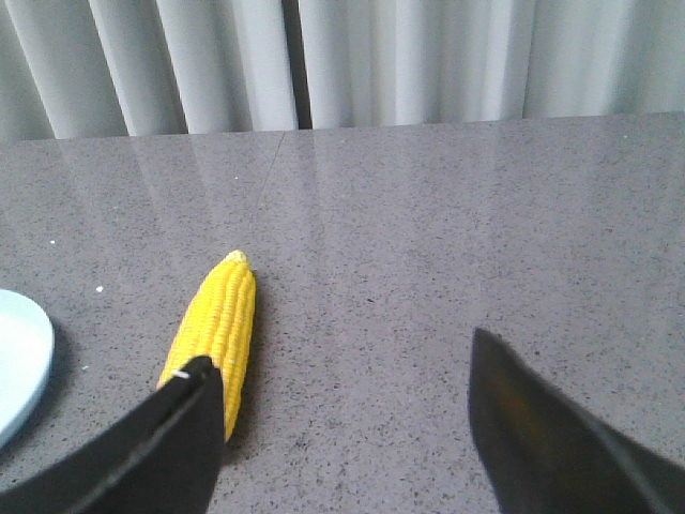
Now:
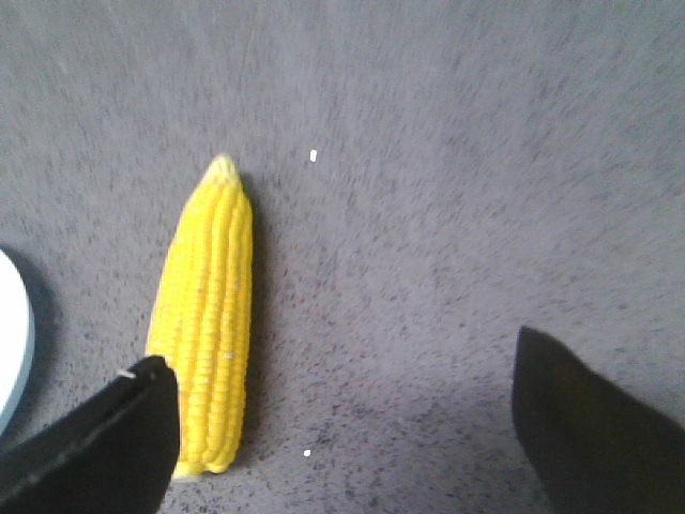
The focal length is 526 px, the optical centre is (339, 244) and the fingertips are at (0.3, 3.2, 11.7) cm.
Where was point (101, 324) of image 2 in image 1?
[123, 369]
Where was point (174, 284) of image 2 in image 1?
[195, 315]
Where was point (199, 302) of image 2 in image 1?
[214, 324]
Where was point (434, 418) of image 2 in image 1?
[390, 427]
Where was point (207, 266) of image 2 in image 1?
[221, 304]
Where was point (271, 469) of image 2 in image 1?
[254, 465]
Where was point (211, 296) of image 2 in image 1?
[222, 322]
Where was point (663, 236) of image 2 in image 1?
[565, 309]
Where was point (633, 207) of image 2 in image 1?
[543, 292]
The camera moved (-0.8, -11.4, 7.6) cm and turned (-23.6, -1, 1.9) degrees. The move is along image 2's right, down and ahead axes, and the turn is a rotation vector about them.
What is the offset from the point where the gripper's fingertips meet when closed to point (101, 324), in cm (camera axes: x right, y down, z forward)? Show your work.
Same point in image 1: (123, 369)
Lens distortion: small
Corrected for the turn = (123, 369) rotated by (23.6, 1, -1.9) degrees = (137, 156)
Shift in y = 156 − 324 = -168 px
Pixels from centre = 156 − 244 = -88 px
Depth = (focal length × move down − pixels from centre × move ahead) / shift = (526 × (-11.4) − (-88) × 7.6) / (-168) = (-5996.4 − (-668.8)) / (-168) = -5327.6 / (-168) = 31.7 cm
Right of the camera = (x − centre x) × depth / focal length = (101 − 339) × 31.7 / 526 = -14.3 cm
Down from the camera = (y − centre y) × depth / focal length = (324 − 244) × 31.7 / 526 = 4.8 cm
Offset = (right, down, depth) − fingertips = (-14.3, 4.8, 31.7) − (0.3, 3.2, 11.7) = (-14.6, 1.6, 20.0) cm
Would closing now pinch that exact spot? no
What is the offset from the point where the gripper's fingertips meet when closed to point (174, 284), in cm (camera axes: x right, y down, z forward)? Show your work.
Same point in image 1: (195, 315)
Lens distortion: small
Corrected for the turn = (195, 315) rotated by (23.6, 1, -1.9) degrees = (200, 99)
Shift in y = 99 − 284 = -185 px
Pixels from centre = 99 − 244 = -145 px
Depth = (focal length × move down − pixels from centre × move ahead) / shift = (526 × (-11.4) − (-145) × 7.6) / (-185) = (-5996.4 − (-1102)) / (-185) = -4894.4 / (-185) = 26.5 cm
Right of the camera = (x − centre x) × depth / focal length = (174 − 339) × 26.5 / 526 = -8.3 cm
Down from the camera = (y − centre y) × depth / focal length = (284 − 244) × 26.5 / 526 = 2.0 cm
Offset = (right, down, depth) − fingertips = (-8.3, 2.0, 26.5) − (0.3, 3.2, 11.7) = (-8.6, -1.2, 14.8) cm
Would closing now pinch that exact spot? no
